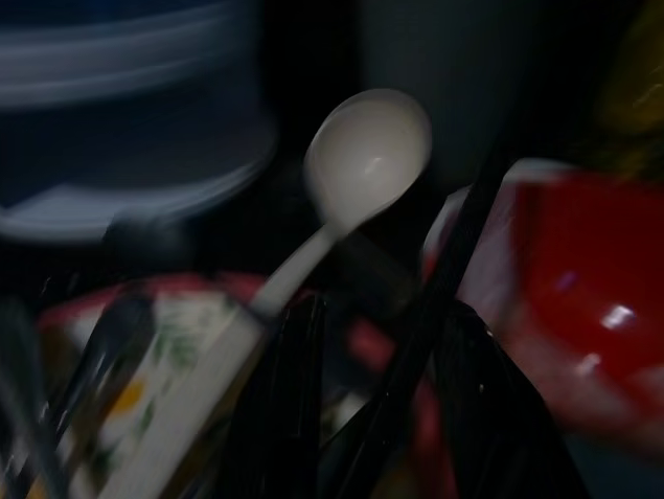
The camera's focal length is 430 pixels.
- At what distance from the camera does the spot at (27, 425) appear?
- 6.2 inches
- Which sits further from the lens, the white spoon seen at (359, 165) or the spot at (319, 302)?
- The white spoon seen at (359, 165)
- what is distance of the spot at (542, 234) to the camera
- 7.4 inches
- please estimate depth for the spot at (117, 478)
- 5.3 inches
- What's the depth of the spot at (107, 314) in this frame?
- 8.1 inches
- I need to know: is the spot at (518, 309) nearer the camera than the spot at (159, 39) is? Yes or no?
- Yes
